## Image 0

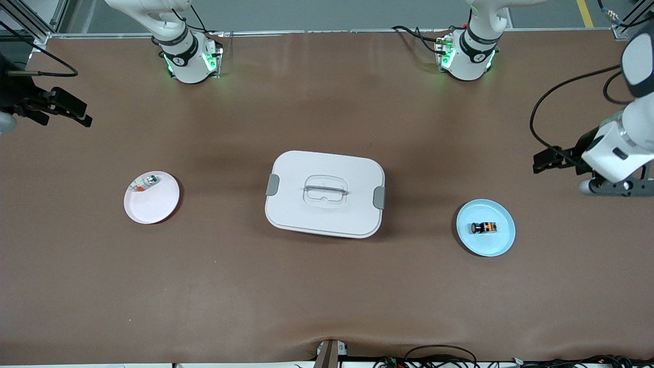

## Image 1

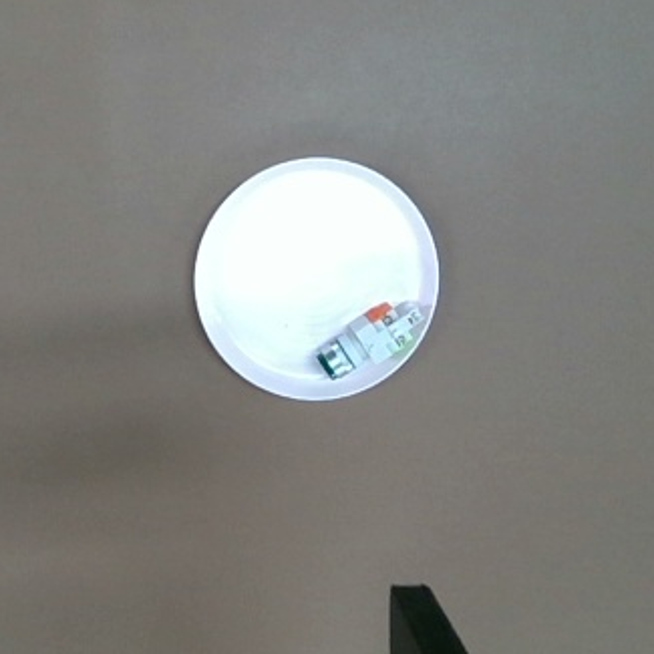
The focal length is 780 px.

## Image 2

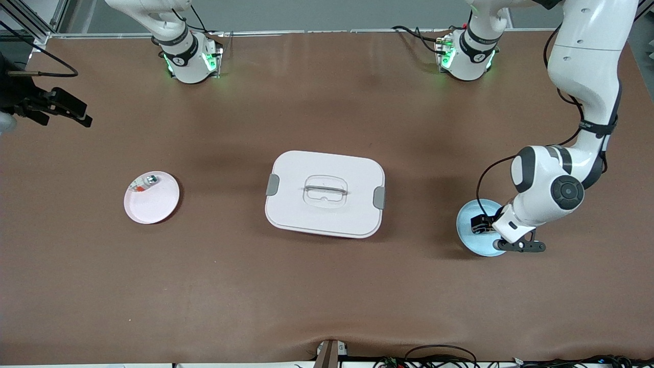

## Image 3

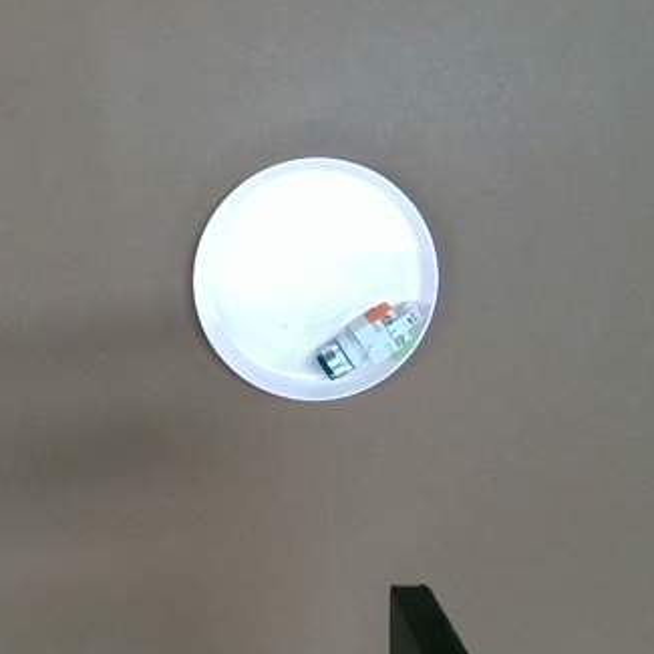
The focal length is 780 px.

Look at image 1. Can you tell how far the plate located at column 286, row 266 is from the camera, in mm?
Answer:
602 millimetres
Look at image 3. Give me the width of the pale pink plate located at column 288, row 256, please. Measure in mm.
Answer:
184 millimetres
